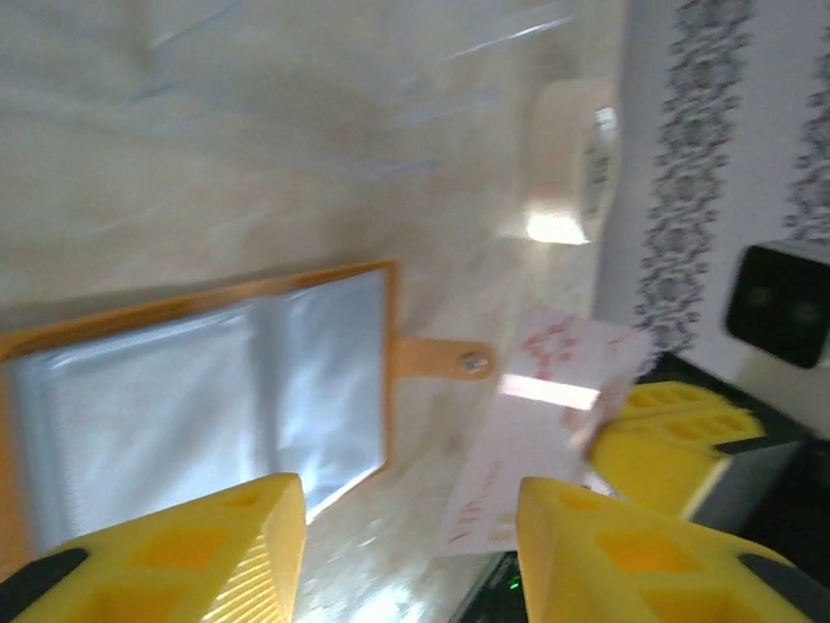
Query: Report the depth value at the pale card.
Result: Approx. 16 centimetres
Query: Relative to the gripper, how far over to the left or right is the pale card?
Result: Right 4 centimetres
